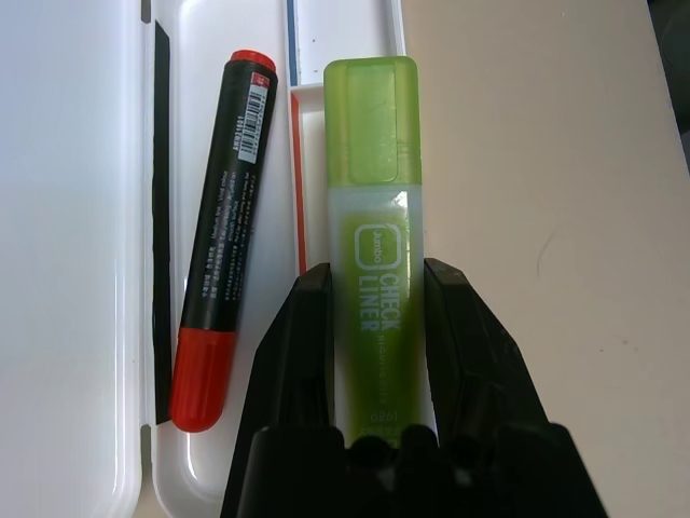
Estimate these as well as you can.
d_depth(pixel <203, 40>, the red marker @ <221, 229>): 25 mm
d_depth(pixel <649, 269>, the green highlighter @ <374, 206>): 30 mm
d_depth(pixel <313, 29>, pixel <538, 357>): 24 mm
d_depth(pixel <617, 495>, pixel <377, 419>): 22 mm
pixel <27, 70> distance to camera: 121 mm
